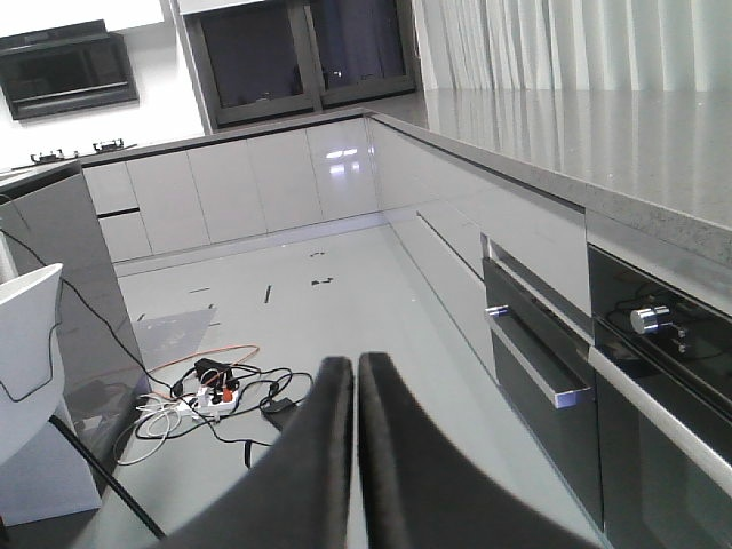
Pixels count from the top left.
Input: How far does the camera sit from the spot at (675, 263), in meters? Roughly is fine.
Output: 0.67 meters
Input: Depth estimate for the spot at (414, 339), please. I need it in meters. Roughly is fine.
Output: 2.25 meters
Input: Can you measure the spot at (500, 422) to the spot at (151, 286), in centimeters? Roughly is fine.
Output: 256 centimeters
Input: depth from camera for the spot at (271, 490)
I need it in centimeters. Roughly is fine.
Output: 7 centimeters
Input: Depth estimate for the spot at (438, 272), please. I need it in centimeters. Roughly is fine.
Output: 228 centimeters
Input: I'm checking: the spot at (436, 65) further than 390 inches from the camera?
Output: no
